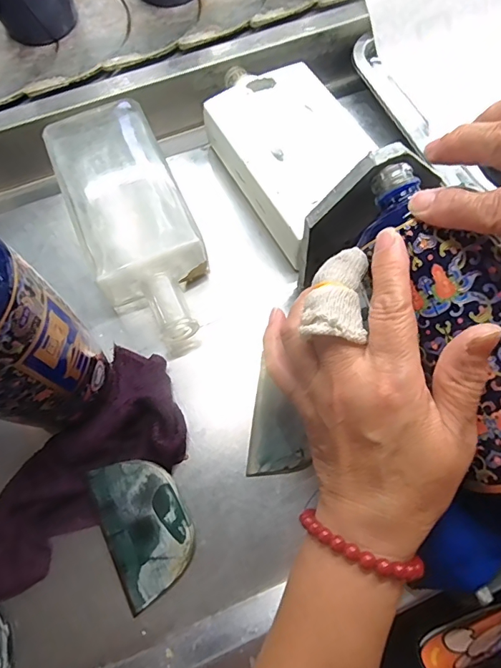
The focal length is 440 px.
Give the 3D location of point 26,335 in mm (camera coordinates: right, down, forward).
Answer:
(-111, 1, 218)

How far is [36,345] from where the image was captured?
0.23 m

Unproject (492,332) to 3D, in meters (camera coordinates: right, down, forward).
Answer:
(0.104, -0.001, 0.190)

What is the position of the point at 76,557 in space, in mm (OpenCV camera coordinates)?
(-120, 155, 306)

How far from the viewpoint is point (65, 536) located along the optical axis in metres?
0.31

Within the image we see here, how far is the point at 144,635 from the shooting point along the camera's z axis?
11.27 inches

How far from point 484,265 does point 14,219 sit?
386 millimetres

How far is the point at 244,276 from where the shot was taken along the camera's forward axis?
1.270 ft

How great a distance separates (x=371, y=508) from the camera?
0.688 feet

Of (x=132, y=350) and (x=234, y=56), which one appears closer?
(x=132, y=350)

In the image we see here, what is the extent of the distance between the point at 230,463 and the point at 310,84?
0.34m

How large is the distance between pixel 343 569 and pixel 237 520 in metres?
0.11

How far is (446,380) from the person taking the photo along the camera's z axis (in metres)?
0.20

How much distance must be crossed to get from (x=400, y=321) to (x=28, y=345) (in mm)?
183

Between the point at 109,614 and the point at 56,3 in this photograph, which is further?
the point at 56,3

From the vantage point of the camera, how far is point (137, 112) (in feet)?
1.28

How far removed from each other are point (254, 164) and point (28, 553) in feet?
1.10

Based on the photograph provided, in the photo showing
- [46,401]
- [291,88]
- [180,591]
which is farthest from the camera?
[291,88]

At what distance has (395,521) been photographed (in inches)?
8.06

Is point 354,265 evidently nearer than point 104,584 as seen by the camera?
Yes

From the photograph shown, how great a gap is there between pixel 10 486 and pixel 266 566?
185 mm

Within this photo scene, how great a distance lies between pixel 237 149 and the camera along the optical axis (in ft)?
1.23

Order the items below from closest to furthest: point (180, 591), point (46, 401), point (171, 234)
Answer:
1. point (46, 401)
2. point (180, 591)
3. point (171, 234)
